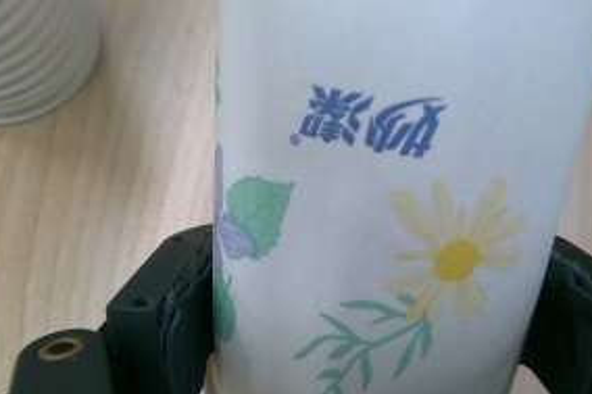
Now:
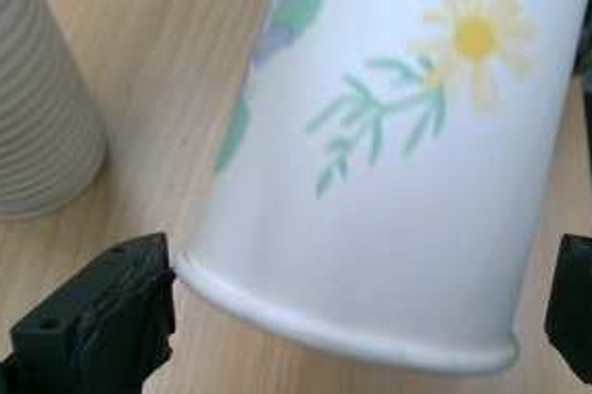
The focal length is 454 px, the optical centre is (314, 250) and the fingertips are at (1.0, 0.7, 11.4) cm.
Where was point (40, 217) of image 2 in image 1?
[33, 121]
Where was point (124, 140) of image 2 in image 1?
[120, 28]
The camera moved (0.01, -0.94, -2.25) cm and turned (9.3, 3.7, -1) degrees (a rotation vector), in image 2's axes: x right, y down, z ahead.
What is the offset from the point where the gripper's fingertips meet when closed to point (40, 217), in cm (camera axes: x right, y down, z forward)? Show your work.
Same point in image 1: (33, 121)
Lens distortion: small
Without the rotation = (33, 121) rotated by (-9.3, -3.7, 1) degrees = (3, 189)
Shift in x = 3 − 40 = -37 px
Pixels from centre = 3 − 314 = -311 px
Depth = (focal length × move right − pixels from centre × move ahead) / shift = (454 × 0.01 − (-311) × (-2.25)) / (-37) = (4.54 − 699.75) / (-37) = -695.21 / (-37) = 18.8 cm
Right of the camera ≈ -11.5 cm
Down from the camera ≈ -1.4 cm
From the fingertips = (right, down, depth) − fingertips = (-11.5, -1.4, 18.8) − (1.0, 0.7, 11.4) = (-12.5, -2.1, 7.4) cm
If I closed now, would that point be between the fingertips? no
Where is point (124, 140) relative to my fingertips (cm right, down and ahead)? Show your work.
Same point in image 1: (120, 28)
Lens distortion: small
Without the rotation = (120, 28) rotated by (-9.3, -3.7, 1) degrees = (101, 105)
Shift in y = 105 − 140 = -35 px
Pixels from centre = 105 − 250 = -145 px
Depth = (focal length × move down − pixels from centre × move ahead) / shift = (454 × (-0.94) − (-145) × (-2.25)) / (-35) = (-426.76 − 326.25) / (-35) = -753.01 / (-35) = 21.5 cm
Right of the camera = (x − centre x) × depth / focal length = (124 − 314) × 21.5 / 454 = -9.0 cm
Down from the camera = (y − centre y) × depth / focal length = (140 − 250) × 21.5 / 454 = -5.2 cm
From the fingertips = (right, down, depth) − fingertips = (-9.0, -5.2, 21.5) − (1.0, 0.7, 11.4) = (-10.0, -5.9, 10.1) cm
If I closed now, would that point be between the fingertips? no
